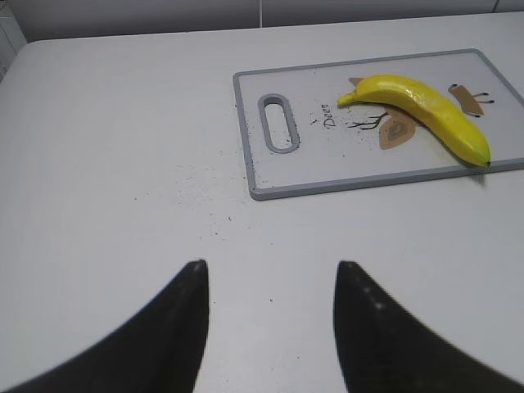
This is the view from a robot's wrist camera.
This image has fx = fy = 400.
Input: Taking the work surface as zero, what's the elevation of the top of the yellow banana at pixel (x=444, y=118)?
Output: approx. 4.1 cm
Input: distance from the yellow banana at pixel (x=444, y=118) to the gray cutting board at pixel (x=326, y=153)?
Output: approx. 13.4 cm
